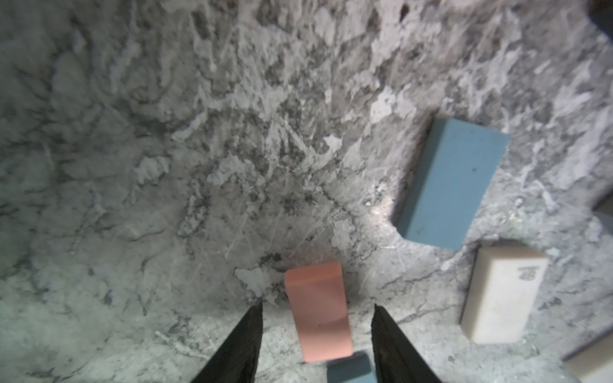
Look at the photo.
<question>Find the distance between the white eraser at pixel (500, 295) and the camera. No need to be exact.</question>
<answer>approx. 94 mm</answer>
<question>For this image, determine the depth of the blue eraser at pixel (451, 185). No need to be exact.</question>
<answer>approx. 78 mm</answer>
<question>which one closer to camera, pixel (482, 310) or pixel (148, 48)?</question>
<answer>pixel (148, 48)</answer>
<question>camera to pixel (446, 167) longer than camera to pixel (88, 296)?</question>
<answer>no</answer>
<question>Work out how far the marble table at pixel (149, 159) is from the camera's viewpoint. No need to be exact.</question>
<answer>approx. 82 mm</answer>
